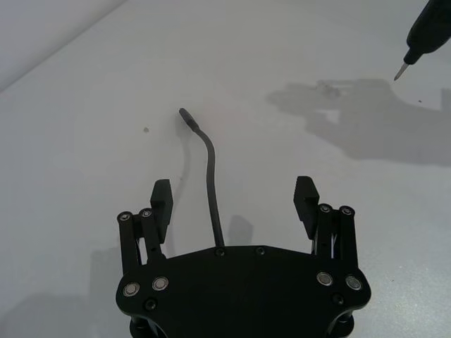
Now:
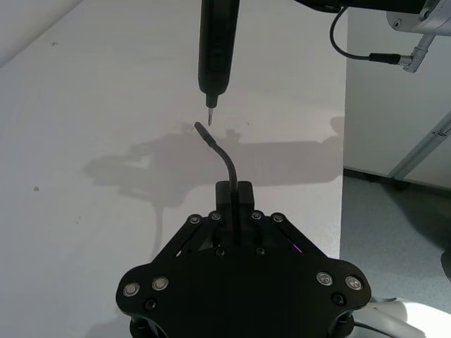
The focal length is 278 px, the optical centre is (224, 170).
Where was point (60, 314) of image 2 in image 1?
hidden
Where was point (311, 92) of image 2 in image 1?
out of view
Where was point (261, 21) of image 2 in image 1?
out of view
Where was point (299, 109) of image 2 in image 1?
out of view
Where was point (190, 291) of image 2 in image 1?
on the gripper
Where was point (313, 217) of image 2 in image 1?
out of view
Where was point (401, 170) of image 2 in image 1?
out of view
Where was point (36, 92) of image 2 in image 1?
[169, 36]
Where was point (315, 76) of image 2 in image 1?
out of view
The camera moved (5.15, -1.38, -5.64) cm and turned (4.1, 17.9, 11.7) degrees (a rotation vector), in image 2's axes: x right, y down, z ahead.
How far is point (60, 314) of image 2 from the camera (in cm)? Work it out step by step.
Match in image 1: hidden, so can't triangulate
Depth ≈ 25.1 cm
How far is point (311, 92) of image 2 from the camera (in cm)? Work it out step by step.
Match in image 1: out of view, so can't triangulate
Depth ≈ 43.5 cm
